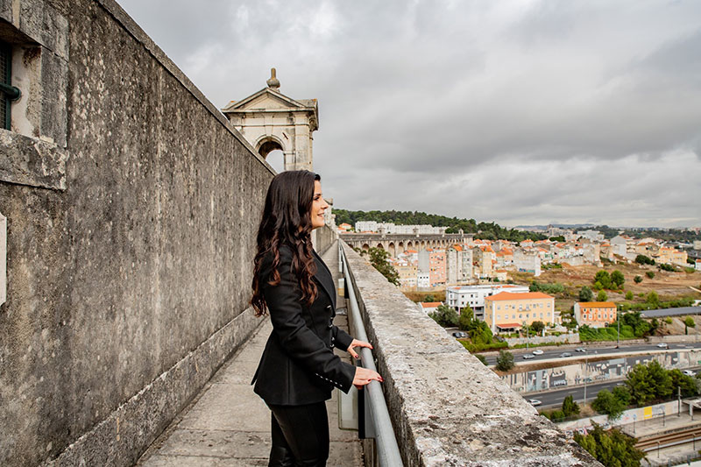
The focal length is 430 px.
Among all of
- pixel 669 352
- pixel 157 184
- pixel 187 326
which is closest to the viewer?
pixel 157 184

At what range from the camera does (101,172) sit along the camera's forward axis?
6.25 feet

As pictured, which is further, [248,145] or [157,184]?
[248,145]

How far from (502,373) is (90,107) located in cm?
5074

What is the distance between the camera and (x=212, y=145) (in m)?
3.59

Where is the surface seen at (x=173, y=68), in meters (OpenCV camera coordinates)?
(-1.10, -1.03, 2.70)

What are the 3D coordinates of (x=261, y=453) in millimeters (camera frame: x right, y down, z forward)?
(-493, 1219, 2393)

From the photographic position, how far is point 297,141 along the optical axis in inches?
439

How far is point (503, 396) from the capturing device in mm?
1513

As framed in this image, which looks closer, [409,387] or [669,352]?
[409,387]

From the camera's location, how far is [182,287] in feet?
9.75

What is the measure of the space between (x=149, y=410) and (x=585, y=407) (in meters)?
54.5

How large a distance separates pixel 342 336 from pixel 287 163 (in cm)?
955

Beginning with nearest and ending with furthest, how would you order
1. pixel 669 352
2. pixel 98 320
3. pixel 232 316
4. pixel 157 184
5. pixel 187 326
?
pixel 98 320, pixel 157 184, pixel 187 326, pixel 232 316, pixel 669 352

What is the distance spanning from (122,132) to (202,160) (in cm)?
128

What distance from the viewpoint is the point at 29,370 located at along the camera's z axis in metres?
1.47

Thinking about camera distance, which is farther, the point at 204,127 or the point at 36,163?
the point at 204,127

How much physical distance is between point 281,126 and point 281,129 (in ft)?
0.23

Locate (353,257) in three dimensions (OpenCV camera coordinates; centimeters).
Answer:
(7, 56, 1027)

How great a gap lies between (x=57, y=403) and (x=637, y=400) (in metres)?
59.0

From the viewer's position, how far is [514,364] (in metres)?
48.8

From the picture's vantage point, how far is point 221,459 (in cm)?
231

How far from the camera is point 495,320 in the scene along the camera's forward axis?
2504 inches
